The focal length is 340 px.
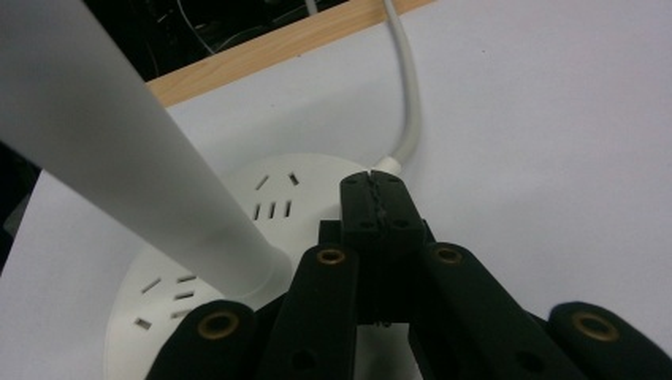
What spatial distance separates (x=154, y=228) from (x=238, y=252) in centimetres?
2.0

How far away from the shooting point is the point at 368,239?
0.247 feet

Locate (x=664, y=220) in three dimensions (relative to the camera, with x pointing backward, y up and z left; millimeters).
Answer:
(-121, -11, -117)

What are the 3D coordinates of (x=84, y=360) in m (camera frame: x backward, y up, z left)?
(-0.146, -0.073, 0.107)

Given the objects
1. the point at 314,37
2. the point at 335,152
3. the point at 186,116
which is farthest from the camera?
the point at 314,37

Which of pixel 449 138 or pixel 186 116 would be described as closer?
pixel 449 138

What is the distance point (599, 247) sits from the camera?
0.12 m

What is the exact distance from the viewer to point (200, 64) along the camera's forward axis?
1.019 feet

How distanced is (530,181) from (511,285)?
0.05 m

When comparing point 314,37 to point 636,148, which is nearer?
point 636,148

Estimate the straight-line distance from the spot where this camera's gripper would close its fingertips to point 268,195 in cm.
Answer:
4.2

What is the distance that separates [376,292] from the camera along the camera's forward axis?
0.252 ft

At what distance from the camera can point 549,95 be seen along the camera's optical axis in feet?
0.56

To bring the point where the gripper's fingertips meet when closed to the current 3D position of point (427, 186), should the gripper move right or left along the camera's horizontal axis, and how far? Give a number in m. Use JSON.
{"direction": "right", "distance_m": 0.031}

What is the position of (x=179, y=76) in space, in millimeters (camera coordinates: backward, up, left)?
(-304, 100, 138)

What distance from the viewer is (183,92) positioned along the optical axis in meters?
0.28

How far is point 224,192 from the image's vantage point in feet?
0.26

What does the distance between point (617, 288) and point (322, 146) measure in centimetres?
13.6

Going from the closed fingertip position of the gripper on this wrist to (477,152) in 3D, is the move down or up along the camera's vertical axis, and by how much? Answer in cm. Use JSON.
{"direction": "up", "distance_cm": 2.4}

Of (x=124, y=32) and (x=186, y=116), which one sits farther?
(x=124, y=32)

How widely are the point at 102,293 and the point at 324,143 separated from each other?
13.3 centimetres

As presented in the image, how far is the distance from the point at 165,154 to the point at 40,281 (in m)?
0.17

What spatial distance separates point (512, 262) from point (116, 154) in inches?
5.00

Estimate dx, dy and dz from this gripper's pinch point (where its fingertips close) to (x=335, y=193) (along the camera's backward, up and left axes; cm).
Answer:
(-1.1, 0.5, 1.0)

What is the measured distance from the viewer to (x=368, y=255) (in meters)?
0.08

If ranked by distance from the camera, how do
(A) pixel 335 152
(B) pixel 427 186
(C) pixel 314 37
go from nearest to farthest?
(B) pixel 427 186 → (A) pixel 335 152 → (C) pixel 314 37

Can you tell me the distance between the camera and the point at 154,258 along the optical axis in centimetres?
12.8
